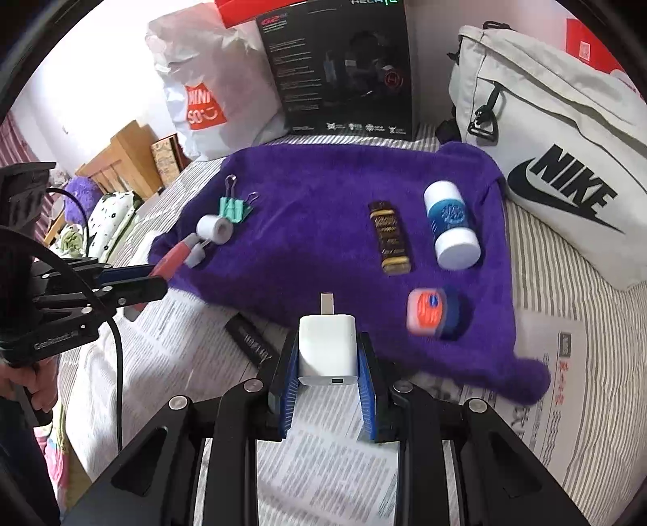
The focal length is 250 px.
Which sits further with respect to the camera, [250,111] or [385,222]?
[250,111]

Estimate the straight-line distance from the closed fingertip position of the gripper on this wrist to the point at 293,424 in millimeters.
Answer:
74

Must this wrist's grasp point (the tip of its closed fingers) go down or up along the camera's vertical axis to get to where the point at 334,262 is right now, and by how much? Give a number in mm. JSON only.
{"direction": "up", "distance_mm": 48}

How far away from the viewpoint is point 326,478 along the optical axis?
0.407 feet

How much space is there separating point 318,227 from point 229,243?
0.099m

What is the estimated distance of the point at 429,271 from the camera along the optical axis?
0.627 ft

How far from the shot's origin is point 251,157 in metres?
0.310

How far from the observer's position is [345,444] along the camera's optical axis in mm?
137

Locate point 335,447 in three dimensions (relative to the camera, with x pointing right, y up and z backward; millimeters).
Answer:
(5, -113, -137)

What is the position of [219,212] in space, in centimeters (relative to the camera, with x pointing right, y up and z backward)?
(-13.4, 7.8, -27.8)

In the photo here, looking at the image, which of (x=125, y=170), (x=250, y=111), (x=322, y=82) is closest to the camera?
(x=322, y=82)

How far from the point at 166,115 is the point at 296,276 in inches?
29.96

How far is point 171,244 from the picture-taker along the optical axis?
0.789 ft

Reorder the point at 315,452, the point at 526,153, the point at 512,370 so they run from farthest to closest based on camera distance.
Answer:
1. the point at 526,153
2. the point at 315,452
3. the point at 512,370

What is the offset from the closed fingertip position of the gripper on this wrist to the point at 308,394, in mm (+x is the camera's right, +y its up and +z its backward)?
(-16, -47, -33)

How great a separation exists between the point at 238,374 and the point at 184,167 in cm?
77.5

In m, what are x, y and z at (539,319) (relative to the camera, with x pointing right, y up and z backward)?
(0.172, -0.035, -0.147)

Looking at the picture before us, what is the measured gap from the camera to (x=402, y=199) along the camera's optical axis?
24.1 centimetres

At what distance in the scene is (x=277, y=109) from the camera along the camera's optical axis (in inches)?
13.75

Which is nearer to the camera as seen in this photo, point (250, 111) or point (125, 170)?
point (250, 111)

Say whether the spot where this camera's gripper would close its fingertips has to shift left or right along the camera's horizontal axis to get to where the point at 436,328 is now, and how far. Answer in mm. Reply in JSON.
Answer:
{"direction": "right", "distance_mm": 68}

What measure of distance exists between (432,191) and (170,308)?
0.937 feet

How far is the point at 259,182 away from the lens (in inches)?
12.13

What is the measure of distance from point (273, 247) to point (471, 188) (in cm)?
20.9

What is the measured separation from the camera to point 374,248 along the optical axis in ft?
0.702

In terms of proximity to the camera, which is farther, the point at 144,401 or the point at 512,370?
the point at 144,401

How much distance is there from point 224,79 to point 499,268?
1.307ft
